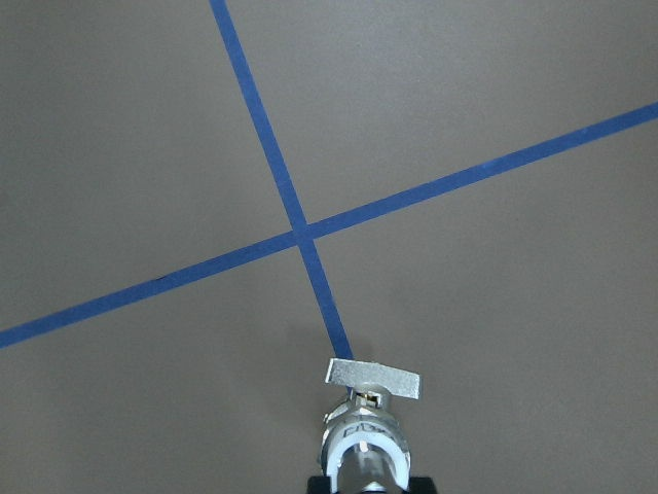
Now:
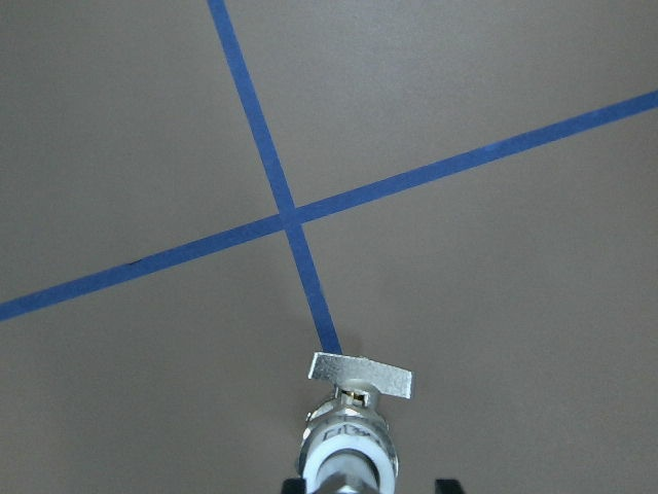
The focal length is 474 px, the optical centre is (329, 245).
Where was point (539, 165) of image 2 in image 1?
[533, 180]
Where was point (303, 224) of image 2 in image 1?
[315, 240]
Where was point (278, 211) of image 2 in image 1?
[291, 228]
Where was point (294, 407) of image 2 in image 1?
[311, 409]
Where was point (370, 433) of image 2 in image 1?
[385, 430]
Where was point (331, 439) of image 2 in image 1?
[350, 436]
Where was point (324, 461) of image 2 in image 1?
[345, 456]
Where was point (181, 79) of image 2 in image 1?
[199, 108]
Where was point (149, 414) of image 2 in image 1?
[177, 418]
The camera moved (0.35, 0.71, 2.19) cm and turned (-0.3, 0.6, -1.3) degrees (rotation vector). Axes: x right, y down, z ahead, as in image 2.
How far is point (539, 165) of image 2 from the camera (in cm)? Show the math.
Match in image 1: (533, 180)
Lens distortion: small
Corrected for the turn = (533, 180) rotated by (0.3, -0.6, 1.3) degrees = (529, 182)
Shift in y = 182 - 165 = 17 px
Pixels from centre = 182 - 245 = -63 px
Depth = (focal length · move down - pixels from centre · move ahead) / shift = (474 · 0.71 - (-63) · 2.19) / 17 = (336.54 - (-137.97)) / 17 = 474.51 / 17 = 27.9 cm
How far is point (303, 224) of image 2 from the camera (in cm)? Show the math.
Match in image 1: (315, 240)
Lens distortion: small
Corrected for the turn = (315, 240) rotated by (0.3, -0.6, 1.3) degrees = (310, 237)
Shift in y = 237 - 224 = 13 px
Pixels from centre = 237 - 245 = -8 px
Depth = (focal length · move down - pixels from centre · move ahead) / shift = (474 · 0.71 - (-8) · 2.19) / 13 = (336.54 - (-17.52)) / 13 = 354.06 / 13 = 27.2 cm
